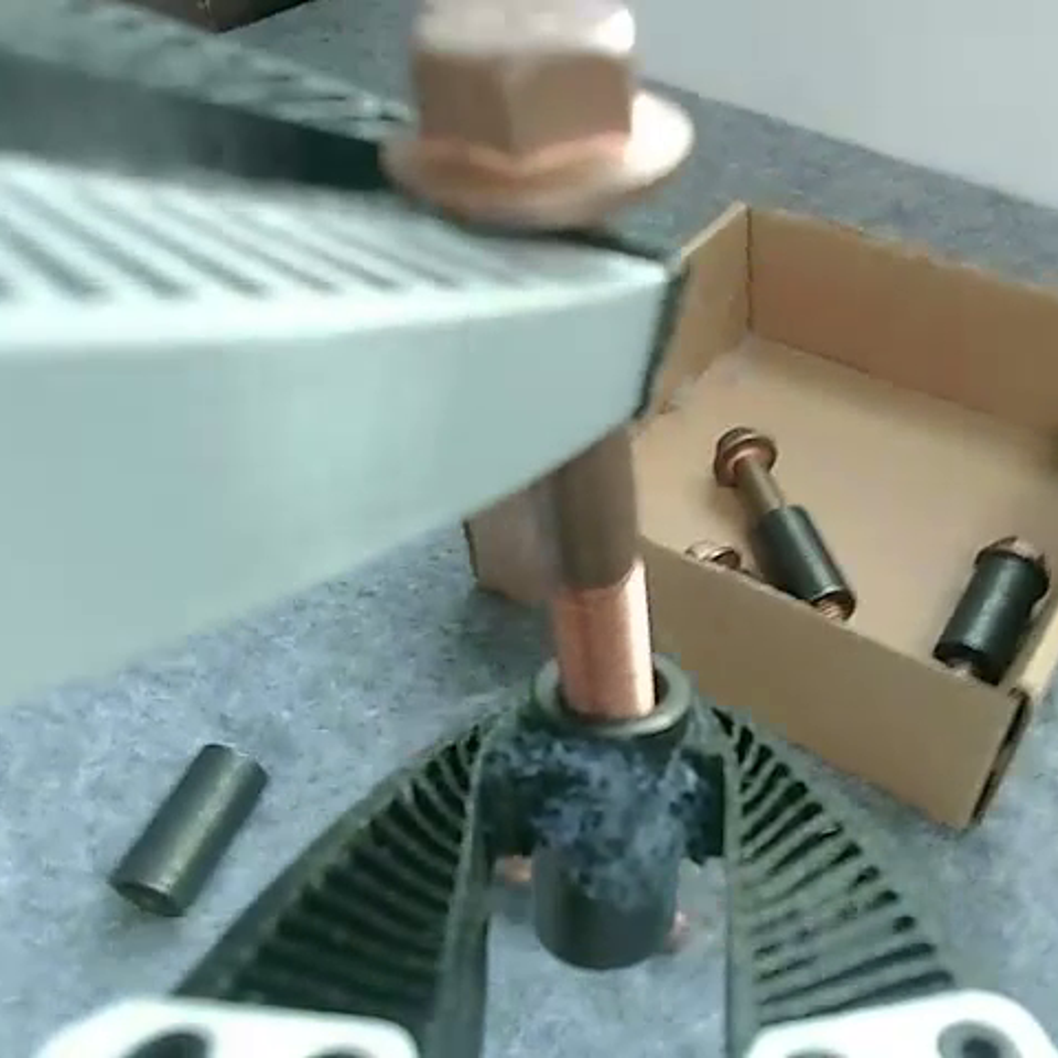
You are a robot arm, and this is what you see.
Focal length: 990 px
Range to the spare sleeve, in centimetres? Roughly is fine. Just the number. 22
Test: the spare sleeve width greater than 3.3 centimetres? no
